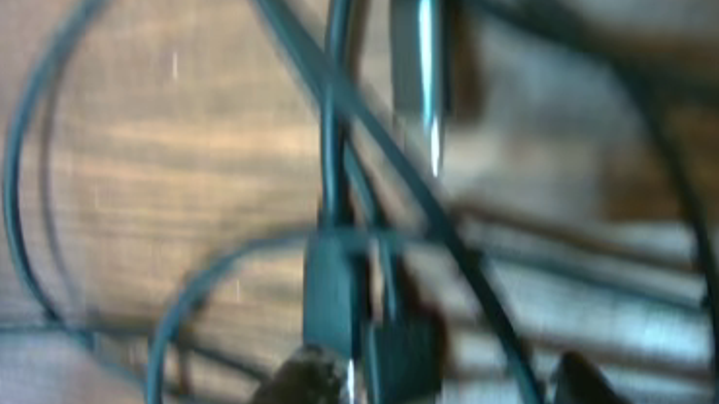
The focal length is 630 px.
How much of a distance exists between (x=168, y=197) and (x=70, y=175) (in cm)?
3.2

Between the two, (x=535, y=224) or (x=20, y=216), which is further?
(x=20, y=216)

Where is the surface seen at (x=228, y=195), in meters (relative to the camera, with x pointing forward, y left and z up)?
(0.155, 0.030, 0.002)

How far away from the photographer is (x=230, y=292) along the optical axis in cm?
16.5

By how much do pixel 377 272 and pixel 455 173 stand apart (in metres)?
0.029

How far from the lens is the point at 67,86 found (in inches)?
6.63

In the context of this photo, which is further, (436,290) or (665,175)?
(436,290)

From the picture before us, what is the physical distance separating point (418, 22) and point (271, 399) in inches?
2.76

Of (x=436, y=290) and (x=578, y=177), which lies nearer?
(x=578, y=177)

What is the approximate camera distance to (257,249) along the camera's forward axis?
0.156 meters

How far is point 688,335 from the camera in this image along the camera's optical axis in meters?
0.113

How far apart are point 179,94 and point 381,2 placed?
5.7 centimetres

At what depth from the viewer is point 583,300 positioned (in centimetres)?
12.1

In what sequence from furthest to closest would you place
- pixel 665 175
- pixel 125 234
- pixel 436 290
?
pixel 125 234 → pixel 436 290 → pixel 665 175

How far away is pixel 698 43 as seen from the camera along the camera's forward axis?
0.315 ft

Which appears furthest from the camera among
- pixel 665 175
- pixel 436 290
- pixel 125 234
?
pixel 125 234

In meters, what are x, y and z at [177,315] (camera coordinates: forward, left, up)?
(0.177, 0.046, -0.029)

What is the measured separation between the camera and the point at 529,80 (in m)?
0.112

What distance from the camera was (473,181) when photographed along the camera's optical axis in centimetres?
12.4

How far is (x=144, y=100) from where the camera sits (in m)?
0.157

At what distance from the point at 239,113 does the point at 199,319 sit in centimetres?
5.9

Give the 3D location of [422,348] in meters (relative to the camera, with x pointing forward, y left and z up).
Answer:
(0.137, -0.014, -0.031)
